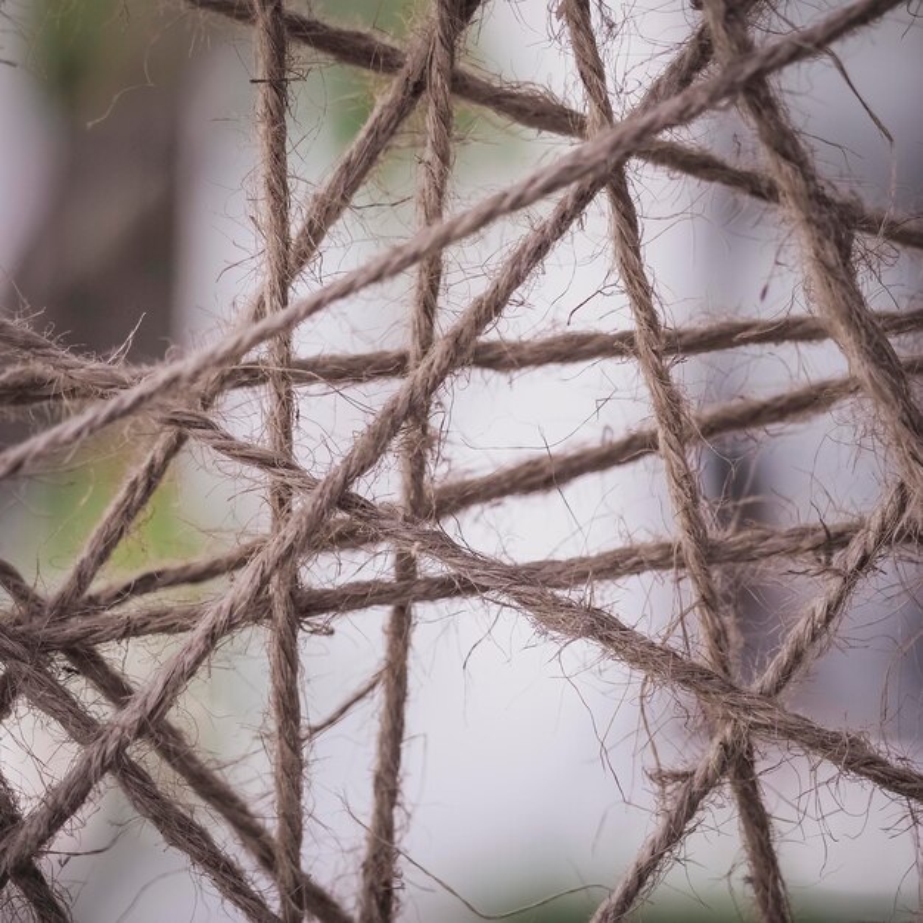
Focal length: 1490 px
Question: What's the camera's distance to the diagonal rope at pixel 767,684?
Answer: It's 24.1 cm away.

